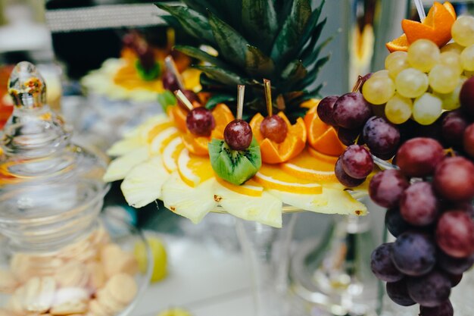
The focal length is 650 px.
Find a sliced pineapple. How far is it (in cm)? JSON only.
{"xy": [324, 201], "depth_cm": 47.0}
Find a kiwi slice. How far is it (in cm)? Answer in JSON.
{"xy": [235, 161], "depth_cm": 47.6}
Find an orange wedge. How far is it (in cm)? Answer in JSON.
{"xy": [285, 181], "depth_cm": 48.9}
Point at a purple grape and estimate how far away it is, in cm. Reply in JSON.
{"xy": [419, 157], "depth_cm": 40.5}
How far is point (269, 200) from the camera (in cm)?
47.6
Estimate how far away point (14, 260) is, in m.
0.593
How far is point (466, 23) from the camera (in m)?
0.424
